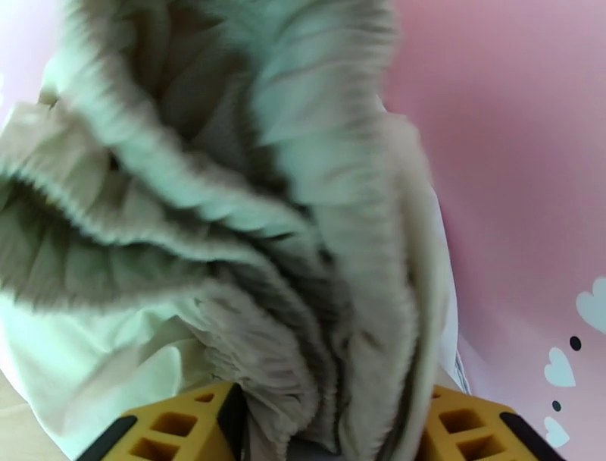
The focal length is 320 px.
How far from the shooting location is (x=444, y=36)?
0.11m

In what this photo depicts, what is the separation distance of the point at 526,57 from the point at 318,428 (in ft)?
0.42

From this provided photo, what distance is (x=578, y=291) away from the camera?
0.09 metres

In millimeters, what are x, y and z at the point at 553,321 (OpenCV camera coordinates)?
(101, 35, 102)

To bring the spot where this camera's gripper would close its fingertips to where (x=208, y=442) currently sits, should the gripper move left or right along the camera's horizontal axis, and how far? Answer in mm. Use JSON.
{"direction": "left", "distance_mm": 27}

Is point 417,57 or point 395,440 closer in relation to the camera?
point 395,440

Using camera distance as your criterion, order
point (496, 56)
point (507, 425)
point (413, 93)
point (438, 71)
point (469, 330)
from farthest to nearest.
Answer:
1. point (469, 330)
2. point (413, 93)
3. point (438, 71)
4. point (496, 56)
5. point (507, 425)

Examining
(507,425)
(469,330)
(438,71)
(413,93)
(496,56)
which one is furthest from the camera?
(469,330)

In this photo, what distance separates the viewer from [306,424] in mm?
72

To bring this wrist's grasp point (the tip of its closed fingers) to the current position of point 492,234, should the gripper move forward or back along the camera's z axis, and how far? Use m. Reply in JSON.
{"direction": "forward", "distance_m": 0.042}

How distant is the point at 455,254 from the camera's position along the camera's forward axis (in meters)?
0.17

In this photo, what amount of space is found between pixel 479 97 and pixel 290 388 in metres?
0.12

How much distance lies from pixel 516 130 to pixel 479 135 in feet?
0.07

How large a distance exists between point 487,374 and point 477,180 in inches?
4.82

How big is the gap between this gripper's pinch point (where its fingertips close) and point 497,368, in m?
0.12

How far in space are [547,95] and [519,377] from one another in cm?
14.0

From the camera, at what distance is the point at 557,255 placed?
9.3 cm

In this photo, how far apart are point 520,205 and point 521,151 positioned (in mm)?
23

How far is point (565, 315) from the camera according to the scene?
0.09m

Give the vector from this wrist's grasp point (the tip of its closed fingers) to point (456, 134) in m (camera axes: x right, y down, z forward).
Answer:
(0.063, -0.097, 0.042)

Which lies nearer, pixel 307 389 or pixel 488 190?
pixel 307 389

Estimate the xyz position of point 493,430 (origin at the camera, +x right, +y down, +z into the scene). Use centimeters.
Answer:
(4.2, 4.5, 5.4)

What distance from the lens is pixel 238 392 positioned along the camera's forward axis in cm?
8.1

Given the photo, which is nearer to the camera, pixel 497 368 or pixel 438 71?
pixel 438 71

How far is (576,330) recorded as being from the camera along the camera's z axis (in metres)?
0.09

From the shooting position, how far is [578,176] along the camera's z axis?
7.3 centimetres

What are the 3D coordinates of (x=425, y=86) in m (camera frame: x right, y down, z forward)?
(0.054, -0.075, 0.138)
